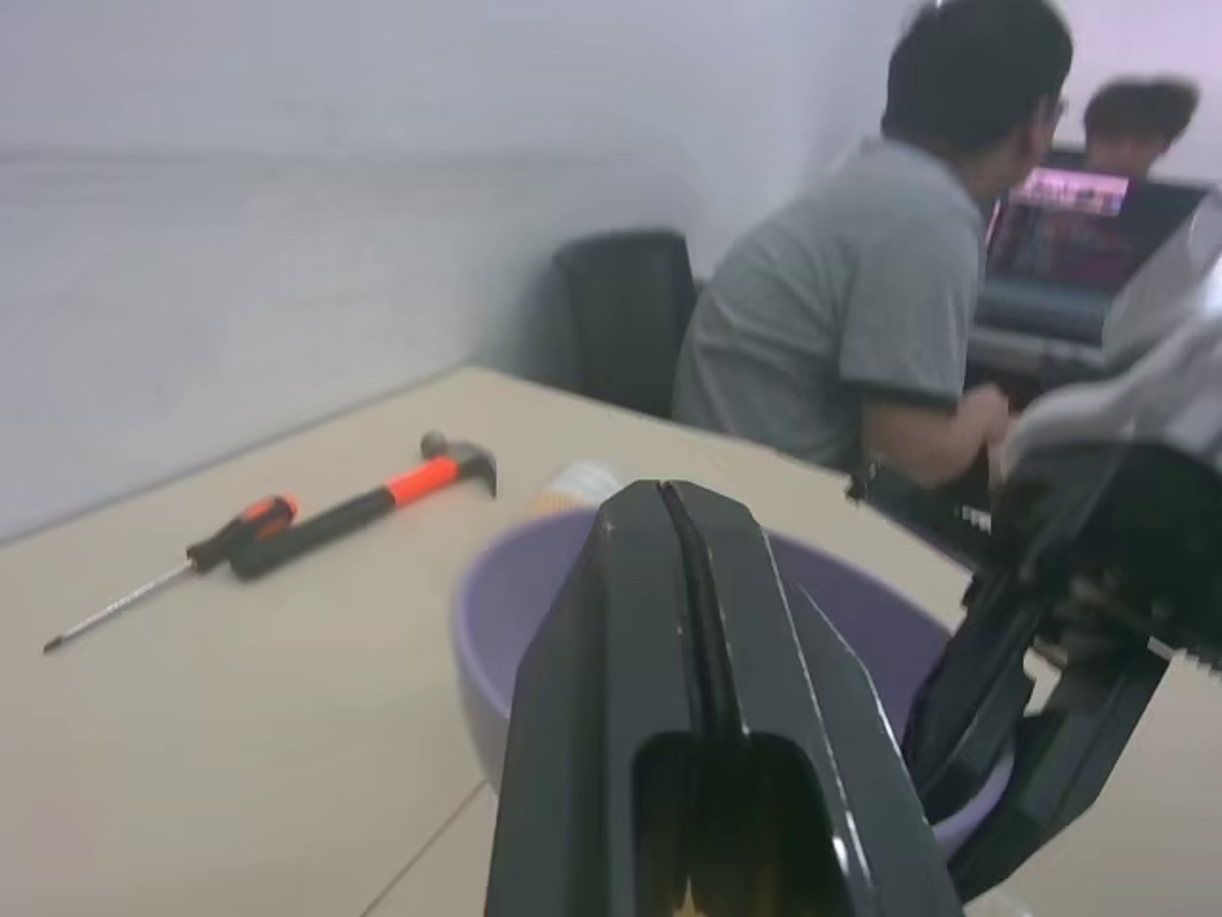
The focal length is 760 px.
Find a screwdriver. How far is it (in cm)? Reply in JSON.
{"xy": [273, 514], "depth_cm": 52.4}
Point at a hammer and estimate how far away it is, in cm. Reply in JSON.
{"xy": [451, 463], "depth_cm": 64.2}
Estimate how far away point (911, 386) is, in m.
0.859
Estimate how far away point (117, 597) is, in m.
0.462
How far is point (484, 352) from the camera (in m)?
0.868
